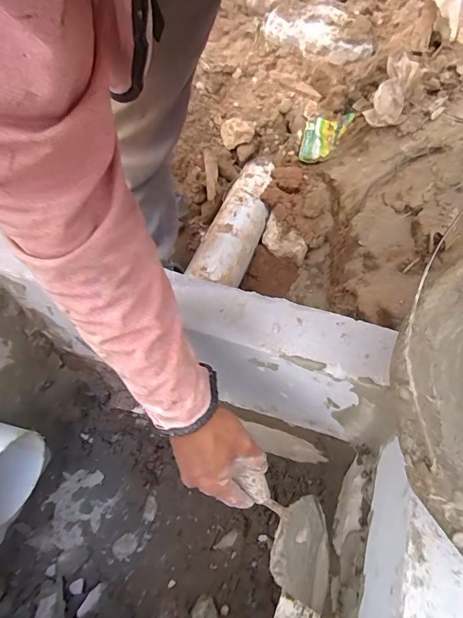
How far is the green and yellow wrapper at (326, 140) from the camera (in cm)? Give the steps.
Edge pixels: (348, 113), (315, 163)
Physical size ≈ 15.0 cm
Size in pixels = sqrt((348 - 315)^2 + (163 - 113)^2) = 60 px
Focal length ≈ 400 px
Depth = focal length * physical size / size in pixels = 400 * 15.0 / 60 = 100.0 cm
